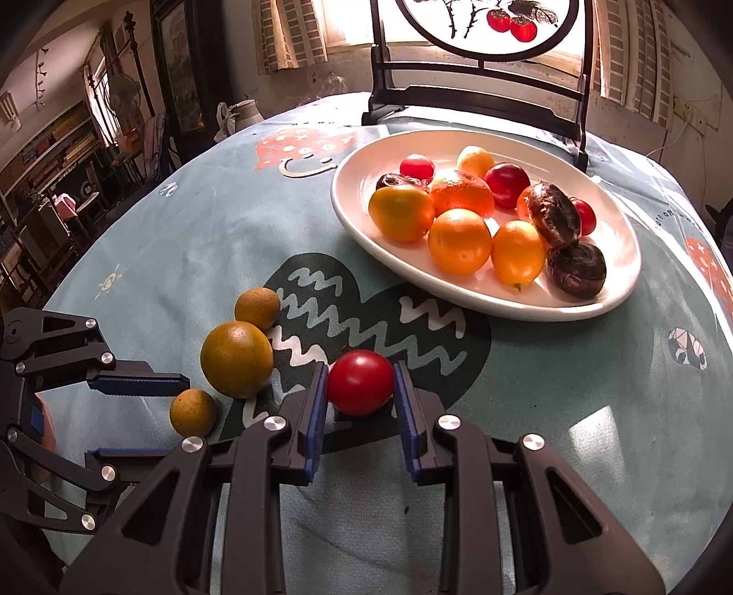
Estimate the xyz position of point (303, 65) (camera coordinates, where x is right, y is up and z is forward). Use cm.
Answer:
(-24.4, 95.9, 84.4)

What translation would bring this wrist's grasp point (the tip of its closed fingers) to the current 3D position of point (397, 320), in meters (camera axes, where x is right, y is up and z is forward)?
(0.018, 0.024, 0.027)

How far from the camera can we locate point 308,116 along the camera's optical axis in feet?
1.49

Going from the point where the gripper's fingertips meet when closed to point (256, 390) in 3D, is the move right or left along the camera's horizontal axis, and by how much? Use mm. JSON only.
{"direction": "left", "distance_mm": 52}

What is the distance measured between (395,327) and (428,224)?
0.217 feet

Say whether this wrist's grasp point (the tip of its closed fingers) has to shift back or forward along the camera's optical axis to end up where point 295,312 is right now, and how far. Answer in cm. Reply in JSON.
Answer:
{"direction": "forward", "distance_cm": 4.0}

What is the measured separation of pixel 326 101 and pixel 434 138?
1.480 ft

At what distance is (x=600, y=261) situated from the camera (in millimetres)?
125

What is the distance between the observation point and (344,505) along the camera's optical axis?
0.10 metres

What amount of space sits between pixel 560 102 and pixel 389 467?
112.3cm

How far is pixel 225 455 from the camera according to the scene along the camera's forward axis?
67 mm

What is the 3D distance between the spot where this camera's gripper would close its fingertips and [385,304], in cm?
4.9

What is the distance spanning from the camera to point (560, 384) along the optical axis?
115 mm

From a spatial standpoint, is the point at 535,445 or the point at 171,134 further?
the point at 171,134

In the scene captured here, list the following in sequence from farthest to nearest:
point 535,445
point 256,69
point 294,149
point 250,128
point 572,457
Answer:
point 256,69, point 250,128, point 294,149, point 572,457, point 535,445

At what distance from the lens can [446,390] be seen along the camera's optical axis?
0.13 metres

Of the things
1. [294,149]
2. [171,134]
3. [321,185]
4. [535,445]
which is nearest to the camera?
[535,445]

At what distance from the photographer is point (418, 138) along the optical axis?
261mm

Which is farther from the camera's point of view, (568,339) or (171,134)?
(171,134)

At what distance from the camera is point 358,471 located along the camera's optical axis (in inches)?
4.27

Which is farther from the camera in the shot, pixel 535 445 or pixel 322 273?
pixel 322 273

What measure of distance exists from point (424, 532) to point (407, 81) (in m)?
1.21

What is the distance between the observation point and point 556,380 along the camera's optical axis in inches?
4.62

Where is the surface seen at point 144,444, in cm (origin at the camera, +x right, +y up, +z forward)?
(-13.3, -8.8, 11.5)

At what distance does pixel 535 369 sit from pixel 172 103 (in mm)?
2045

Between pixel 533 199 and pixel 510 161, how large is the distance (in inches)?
6.31

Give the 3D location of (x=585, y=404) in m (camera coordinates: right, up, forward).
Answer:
(0.115, -0.054, 0.104)
